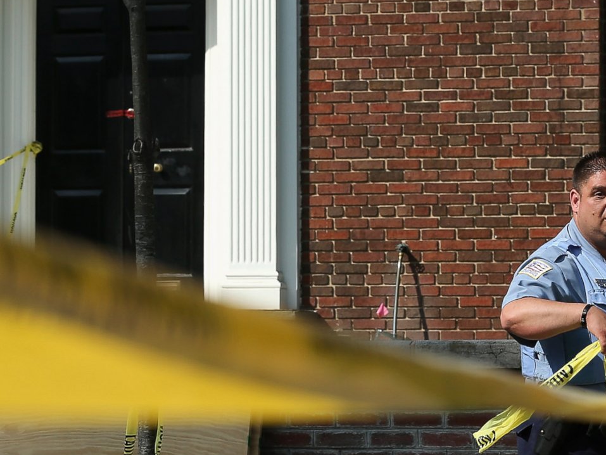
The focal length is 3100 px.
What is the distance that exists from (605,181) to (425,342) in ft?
25.8

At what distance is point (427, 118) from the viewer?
73.4 feet

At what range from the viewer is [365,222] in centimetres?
2243

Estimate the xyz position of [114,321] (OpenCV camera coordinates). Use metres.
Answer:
(-0.10, 0.05, 1.59)

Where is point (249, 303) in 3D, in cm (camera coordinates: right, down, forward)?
(-38, 54, 2172)

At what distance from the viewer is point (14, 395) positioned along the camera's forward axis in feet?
4.87

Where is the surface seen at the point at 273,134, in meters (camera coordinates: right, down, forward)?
(-0.21, -0.67, 22.44)

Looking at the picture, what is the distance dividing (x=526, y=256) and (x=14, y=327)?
20.7m

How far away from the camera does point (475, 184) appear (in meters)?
22.2

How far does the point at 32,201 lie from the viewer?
966 inches

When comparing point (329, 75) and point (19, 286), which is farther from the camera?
point (329, 75)

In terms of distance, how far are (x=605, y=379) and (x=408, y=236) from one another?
1038 centimetres

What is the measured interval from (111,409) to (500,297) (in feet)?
67.3

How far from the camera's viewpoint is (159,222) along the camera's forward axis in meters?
24.0

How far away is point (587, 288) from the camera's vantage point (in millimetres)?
12146

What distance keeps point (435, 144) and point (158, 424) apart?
23.8ft

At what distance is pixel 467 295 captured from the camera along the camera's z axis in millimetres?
22168

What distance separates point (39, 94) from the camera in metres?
24.7

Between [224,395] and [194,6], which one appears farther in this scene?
[194,6]

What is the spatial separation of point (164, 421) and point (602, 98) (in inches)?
289
